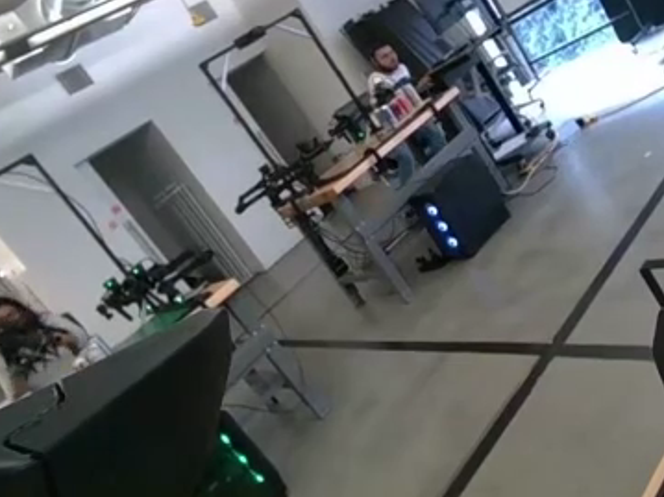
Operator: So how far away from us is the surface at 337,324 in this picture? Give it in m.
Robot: 3.975 m.
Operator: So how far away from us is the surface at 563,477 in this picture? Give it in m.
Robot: 1.686 m.
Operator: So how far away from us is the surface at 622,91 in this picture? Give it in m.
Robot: 3.913 m.
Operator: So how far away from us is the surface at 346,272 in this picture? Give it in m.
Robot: 3.811 m.
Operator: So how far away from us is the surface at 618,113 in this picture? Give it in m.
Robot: 4.081 m.
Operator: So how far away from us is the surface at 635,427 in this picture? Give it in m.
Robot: 1.670 m.
